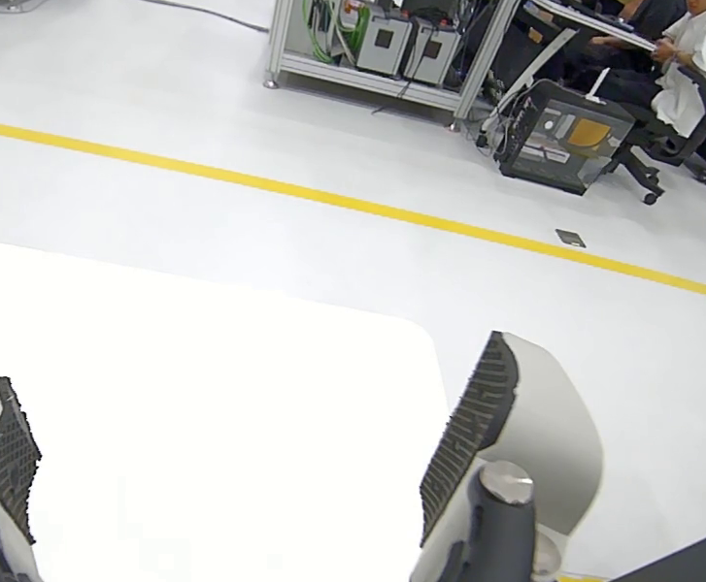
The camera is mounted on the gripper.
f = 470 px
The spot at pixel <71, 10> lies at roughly 300 centimetres from the camera.
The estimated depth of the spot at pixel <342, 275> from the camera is 162 centimetres.
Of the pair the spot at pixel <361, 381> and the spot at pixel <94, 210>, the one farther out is the spot at pixel <94, 210>.
